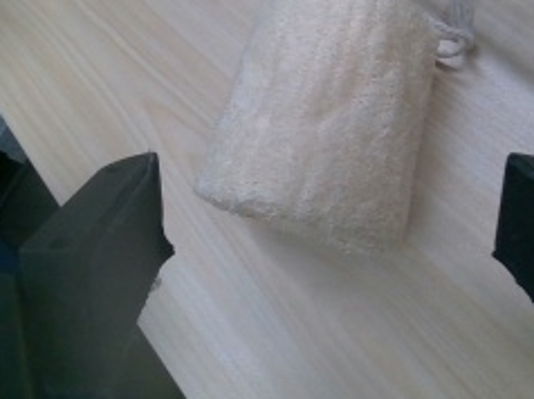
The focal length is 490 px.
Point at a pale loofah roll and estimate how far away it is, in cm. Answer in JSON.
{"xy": [308, 166], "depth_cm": 13.1}
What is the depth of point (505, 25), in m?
0.172
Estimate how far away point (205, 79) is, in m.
0.226
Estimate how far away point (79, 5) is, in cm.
27.7
